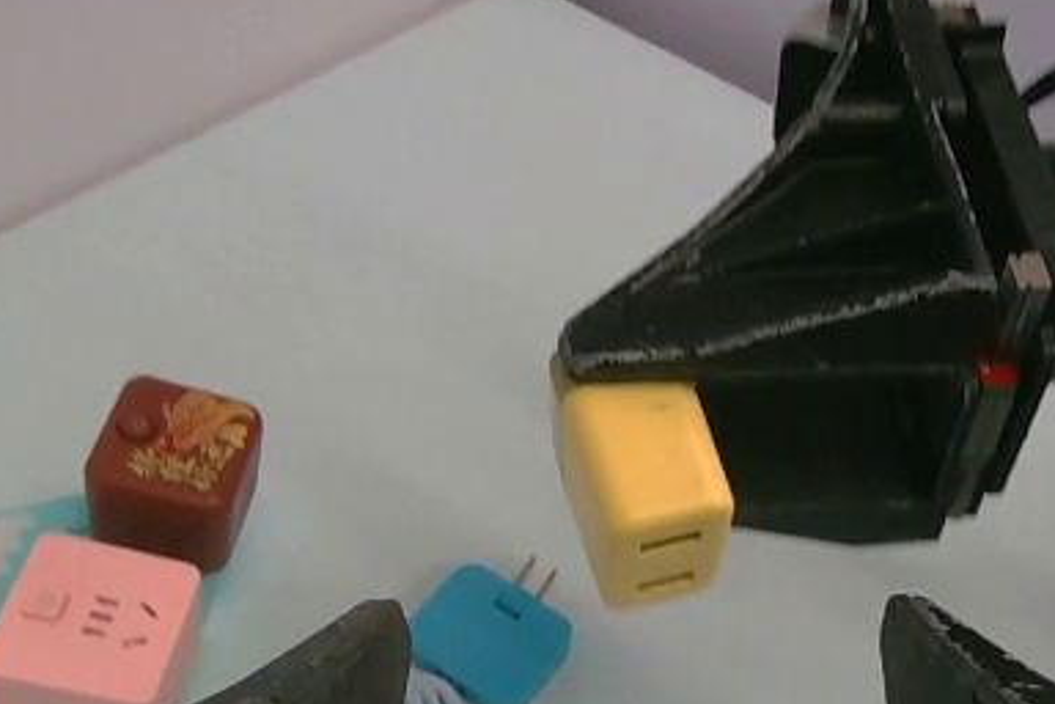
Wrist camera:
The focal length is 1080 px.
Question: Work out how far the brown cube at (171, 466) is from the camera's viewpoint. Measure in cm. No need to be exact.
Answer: 42 cm

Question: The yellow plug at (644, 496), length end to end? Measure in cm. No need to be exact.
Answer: 4 cm

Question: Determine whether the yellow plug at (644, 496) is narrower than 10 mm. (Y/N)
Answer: N

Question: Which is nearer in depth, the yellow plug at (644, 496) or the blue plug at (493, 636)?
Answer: the yellow plug

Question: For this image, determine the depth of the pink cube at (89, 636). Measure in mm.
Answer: 376 mm

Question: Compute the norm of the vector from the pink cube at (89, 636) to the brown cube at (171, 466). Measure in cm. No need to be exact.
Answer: 8 cm

